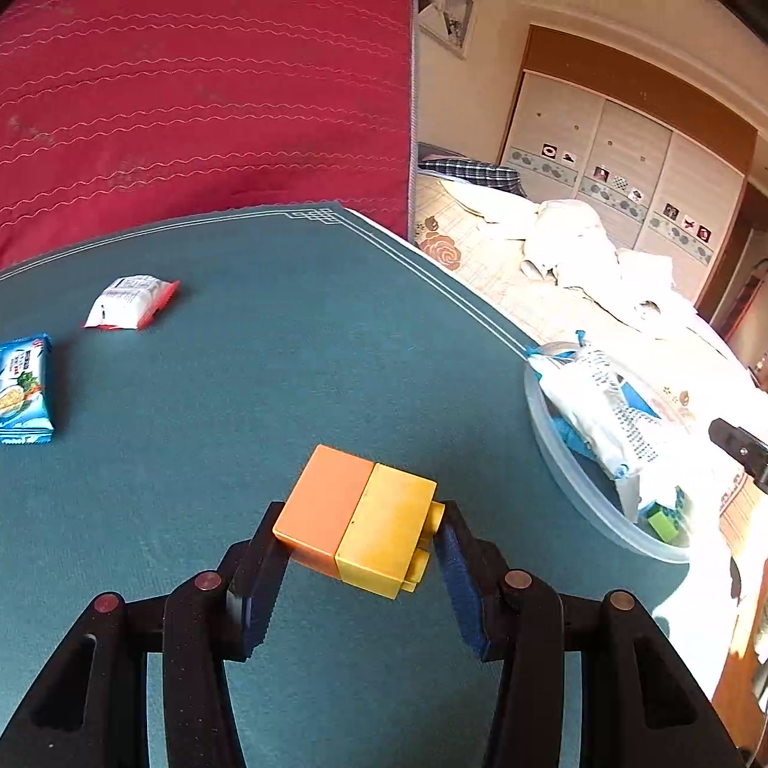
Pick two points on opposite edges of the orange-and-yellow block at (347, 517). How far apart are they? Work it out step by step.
Real size ≈ 4.4 cm
Endpoints: (289, 496), (429, 546)
Size in pixels = √((429 - 289)² + (546 - 496)²) = 149 px
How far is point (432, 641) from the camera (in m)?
0.147
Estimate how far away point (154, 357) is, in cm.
23.5
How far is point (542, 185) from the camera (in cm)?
270.1
